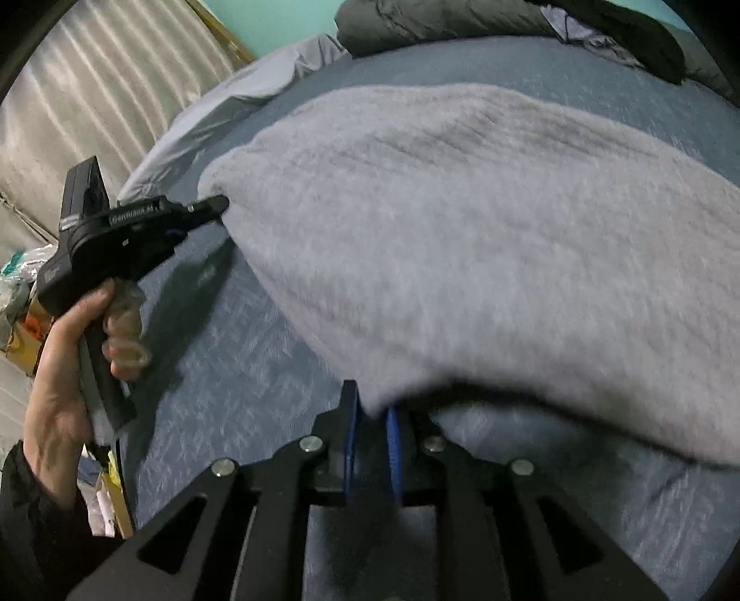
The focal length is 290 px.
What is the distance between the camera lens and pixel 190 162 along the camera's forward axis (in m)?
0.58

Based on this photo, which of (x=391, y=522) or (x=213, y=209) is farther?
(x=213, y=209)

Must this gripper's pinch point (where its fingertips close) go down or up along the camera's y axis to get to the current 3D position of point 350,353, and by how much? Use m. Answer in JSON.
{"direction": "up", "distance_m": 0.022}

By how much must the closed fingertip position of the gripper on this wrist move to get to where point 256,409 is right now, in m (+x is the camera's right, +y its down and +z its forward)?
(-0.059, 0.011, 0.003)

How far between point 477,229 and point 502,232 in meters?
0.01

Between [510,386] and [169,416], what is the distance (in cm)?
21.0

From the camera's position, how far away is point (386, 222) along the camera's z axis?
0.12m

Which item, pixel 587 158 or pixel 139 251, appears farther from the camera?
pixel 139 251

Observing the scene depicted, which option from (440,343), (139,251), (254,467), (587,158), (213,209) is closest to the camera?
(254,467)

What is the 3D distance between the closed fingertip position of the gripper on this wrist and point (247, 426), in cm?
6.7

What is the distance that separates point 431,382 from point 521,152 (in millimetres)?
144

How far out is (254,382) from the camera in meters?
0.14

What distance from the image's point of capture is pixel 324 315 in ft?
0.40

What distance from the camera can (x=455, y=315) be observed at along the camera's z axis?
0.09 meters

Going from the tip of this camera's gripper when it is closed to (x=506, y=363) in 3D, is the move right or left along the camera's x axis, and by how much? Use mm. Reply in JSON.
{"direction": "right", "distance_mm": 45}

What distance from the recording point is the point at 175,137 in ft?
1.75

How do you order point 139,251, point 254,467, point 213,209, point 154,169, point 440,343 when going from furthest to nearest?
point 154,169 → point 213,209 → point 139,251 → point 440,343 → point 254,467

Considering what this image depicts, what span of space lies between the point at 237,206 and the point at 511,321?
7.45 inches

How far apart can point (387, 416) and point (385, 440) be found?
0.01 metres

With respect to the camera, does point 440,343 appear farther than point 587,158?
No

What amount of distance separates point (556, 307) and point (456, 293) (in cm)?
3.7

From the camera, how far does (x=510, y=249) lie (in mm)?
101

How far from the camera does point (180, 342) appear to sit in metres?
0.19

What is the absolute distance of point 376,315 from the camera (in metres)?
0.10

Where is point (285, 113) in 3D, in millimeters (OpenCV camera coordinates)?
(-182, -441, 477)

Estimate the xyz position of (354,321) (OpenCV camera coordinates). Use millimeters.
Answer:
(-6, 2, 111)

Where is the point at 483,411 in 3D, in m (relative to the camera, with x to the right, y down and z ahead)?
(0.043, 0.036, 0.098)
